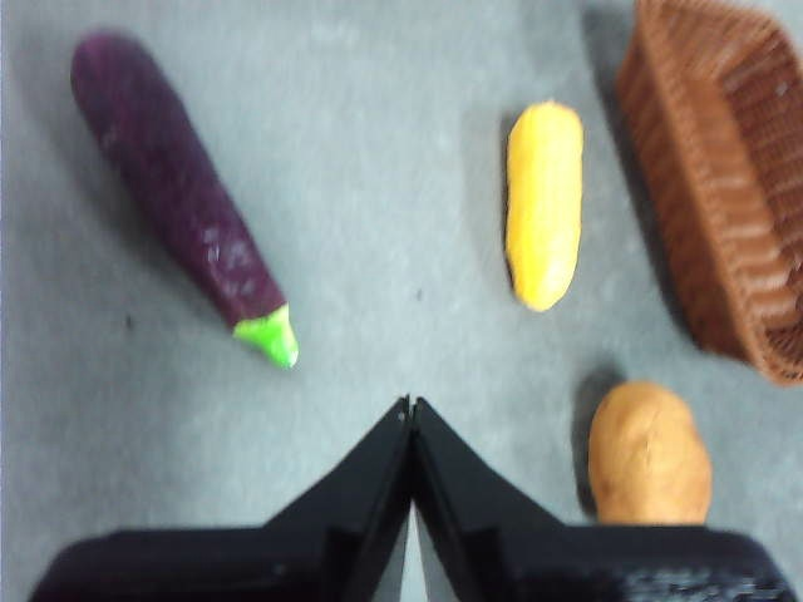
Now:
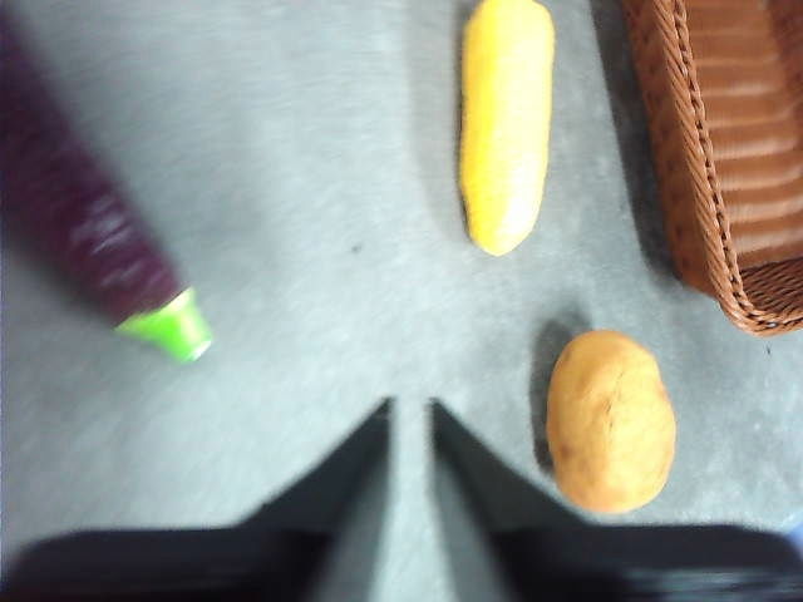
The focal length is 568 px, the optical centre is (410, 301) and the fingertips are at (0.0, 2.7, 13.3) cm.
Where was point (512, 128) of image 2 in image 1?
[550, 205]
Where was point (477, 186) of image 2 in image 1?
[521, 251]
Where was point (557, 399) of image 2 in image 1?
[598, 440]
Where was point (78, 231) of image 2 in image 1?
[215, 250]
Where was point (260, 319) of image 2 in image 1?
[340, 343]
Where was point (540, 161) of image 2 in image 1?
[573, 233]
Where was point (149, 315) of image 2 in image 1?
[260, 321]
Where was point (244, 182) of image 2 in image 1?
[331, 236]
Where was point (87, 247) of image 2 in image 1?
[220, 263]
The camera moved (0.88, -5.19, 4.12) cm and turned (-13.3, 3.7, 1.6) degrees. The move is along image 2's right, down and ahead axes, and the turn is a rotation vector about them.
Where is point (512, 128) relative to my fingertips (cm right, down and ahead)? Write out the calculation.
Same point in image 1: (550, 205)
Lens distortion: small
Corrected for the turn = (550, 205) rotated by (13.3, -3.7, -1.6) degrees = (515, 60)
Disparity in y = 60 - 128 = -68 px
Pixels from centre = 60 - 301 = -241 px
Depth = (focal length · move down - pixels from centre · move ahead) / disparity = (568 · (-5.19) - (-241) · 4.12) / (-68) = (-2947.92 - (-992.92)) / (-68) = -1955 / (-68) = 28.8 cm
Right of the camera = (x - centre x) · depth / focal length = (512 - 410) · 28.8 / 568 = 5.2 cm
Down from the camera = (y - centre y) · depth / focal length = (128 - 301) · 28.8 / 568 = -8.8 cm
From the fingertips = (right, down, depth) - fingertips = (5.2, -8.8, 28.8) - (0.0, 2.7, 13.3) = (5.2, -11.5, 15.5) cm
Between the fingers? no
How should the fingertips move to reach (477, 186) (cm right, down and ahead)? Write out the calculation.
Same point in image 1: (521, 251)
Lens distortion: small
Corrected for the turn = (521, 251) rotated by (13.3, -3.7, -1.6) degrees = (484, 111)
Disparity in y = 111 - 186 = -75 px
Pixels from centre = 111 - 301 = -190 px
Depth = (focal length · move down - pixels from centre · move ahead) / disparity = (568 · (-5.19) - (-190) · 4.12) / (-75) = (-2947.92 - (-782.8)) / (-75) = -2165.12 / (-75) = 28.9 cm
Right of the camera = (x - centre x) · depth / focal length = (477 - 410) · 28.9 / 568 = 3.4 cm
Down from the camera = (y - centre y) · depth / focal length = (186 - 301) · 28.9 / 568 = -5.9 cm
From the fingertips = (right, down, depth) - fingertips = (3.4, -5.9, 28.9) - (0.0, 2.7, 13.3) = (3.4, -8.6, 15.6) cm
Between the fingers? no
